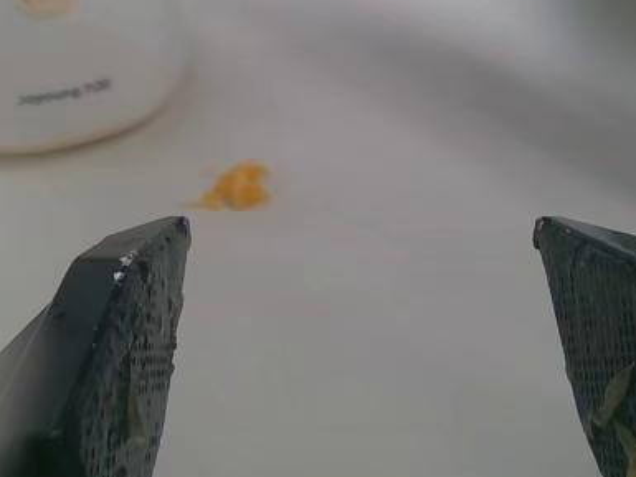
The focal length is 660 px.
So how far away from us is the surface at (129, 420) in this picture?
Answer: about 7.2cm
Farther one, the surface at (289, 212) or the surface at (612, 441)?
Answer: the surface at (289, 212)
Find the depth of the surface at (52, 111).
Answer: about 27.1cm
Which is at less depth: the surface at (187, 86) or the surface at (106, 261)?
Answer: the surface at (106, 261)
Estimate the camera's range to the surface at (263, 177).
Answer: about 29.1cm
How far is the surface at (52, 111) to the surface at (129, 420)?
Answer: about 23.1cm
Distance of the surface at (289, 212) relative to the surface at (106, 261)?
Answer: about 20.5cm
